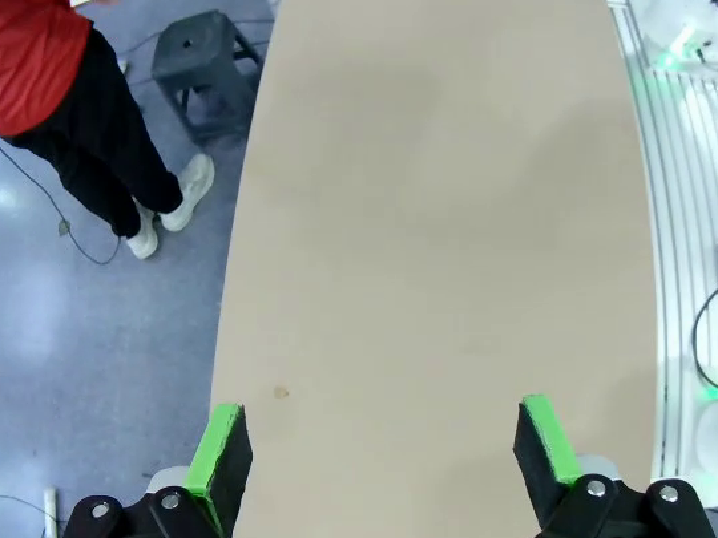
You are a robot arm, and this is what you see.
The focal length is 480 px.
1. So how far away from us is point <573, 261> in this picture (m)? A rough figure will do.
0.60
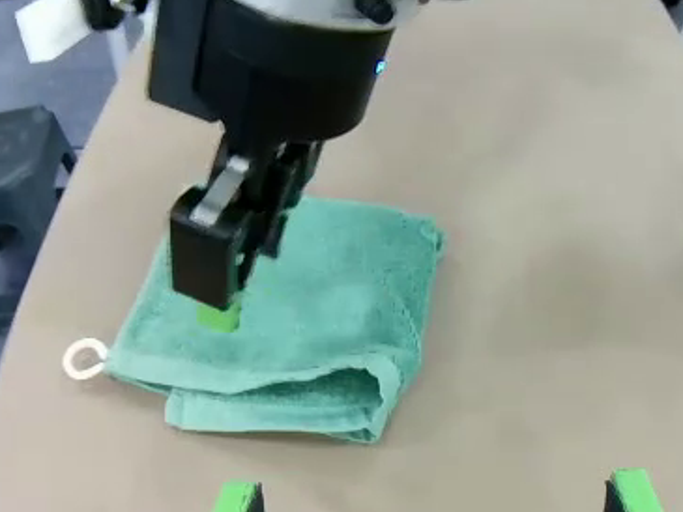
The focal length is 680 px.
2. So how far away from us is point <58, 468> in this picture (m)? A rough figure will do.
0.38
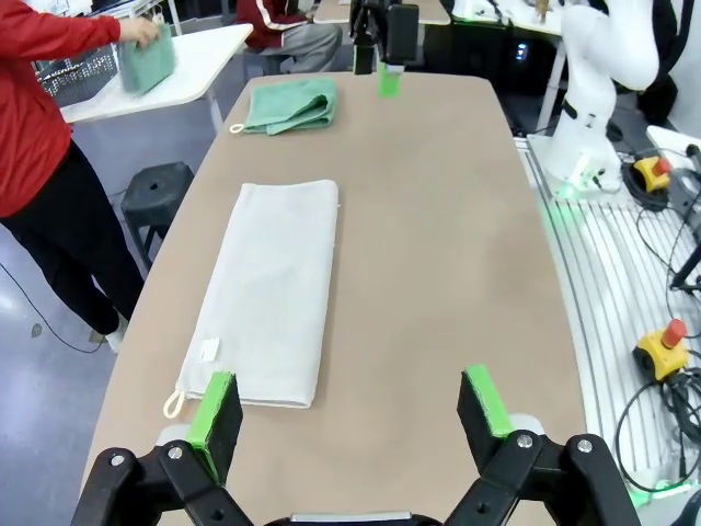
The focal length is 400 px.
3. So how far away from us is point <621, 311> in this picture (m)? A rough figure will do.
0.63
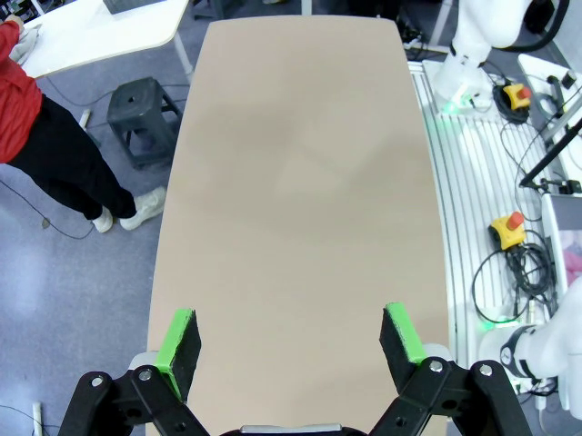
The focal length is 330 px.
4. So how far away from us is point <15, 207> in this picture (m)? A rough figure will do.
1.75
